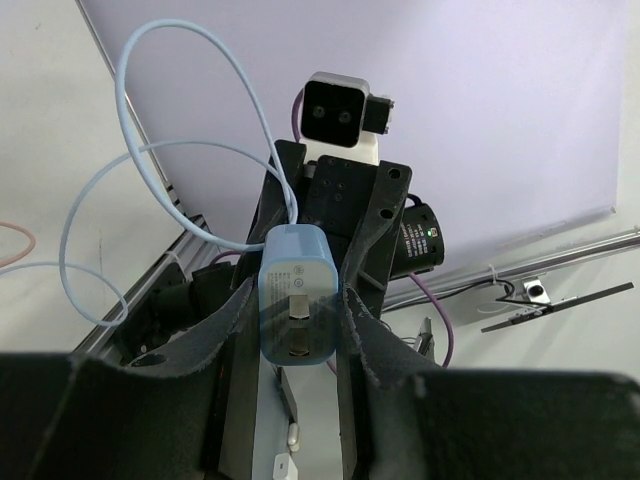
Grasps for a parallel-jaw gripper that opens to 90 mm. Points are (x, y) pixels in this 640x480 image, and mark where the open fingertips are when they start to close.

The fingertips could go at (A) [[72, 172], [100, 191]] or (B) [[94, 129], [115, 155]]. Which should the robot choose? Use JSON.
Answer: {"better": "A", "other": "misses"}

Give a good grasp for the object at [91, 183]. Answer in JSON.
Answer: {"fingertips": [[82, 170], [96, 189]]}

